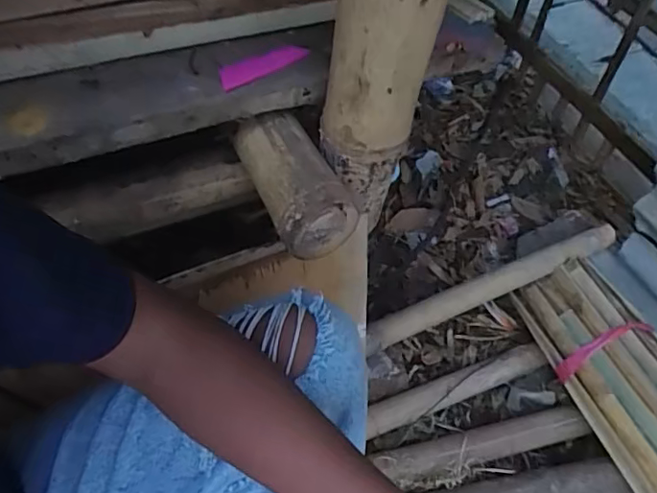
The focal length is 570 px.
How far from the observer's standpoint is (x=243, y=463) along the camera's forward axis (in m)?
0.373

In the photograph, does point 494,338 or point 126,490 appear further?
point 494,338

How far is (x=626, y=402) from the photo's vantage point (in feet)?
2.739

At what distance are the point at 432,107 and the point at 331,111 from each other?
913 millimetres

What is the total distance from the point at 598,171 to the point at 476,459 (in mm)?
806

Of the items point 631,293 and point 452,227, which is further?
point 452,227

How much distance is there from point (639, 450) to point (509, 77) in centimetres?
101.3

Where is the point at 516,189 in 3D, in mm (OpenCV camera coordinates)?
(418, -127, 1262)

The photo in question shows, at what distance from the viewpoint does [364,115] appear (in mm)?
504

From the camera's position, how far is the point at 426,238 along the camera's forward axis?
1.170 meters

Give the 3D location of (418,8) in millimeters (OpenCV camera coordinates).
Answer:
(67, -177, 421)

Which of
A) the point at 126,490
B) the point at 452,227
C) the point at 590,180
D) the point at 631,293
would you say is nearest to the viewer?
the point at 126,490

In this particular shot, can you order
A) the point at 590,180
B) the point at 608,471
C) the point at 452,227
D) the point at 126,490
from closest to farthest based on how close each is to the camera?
the point at 126,490 < the point at 608,471 < the point at 452,227 < the point at 590,180

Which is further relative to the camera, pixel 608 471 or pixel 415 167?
pixel 415 167

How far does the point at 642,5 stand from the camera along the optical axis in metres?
1.122

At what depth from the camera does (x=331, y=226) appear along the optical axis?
1.832ft

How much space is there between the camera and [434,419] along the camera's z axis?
36.20 inches

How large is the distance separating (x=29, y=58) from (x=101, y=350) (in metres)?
0.328

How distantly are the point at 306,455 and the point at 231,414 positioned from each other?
5.5 cm

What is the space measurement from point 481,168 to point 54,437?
1075mm

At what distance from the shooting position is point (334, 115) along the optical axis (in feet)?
1.716

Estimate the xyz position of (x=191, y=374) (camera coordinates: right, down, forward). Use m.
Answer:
(-0.090, 0.084, 0.372)

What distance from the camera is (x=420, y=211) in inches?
47.83
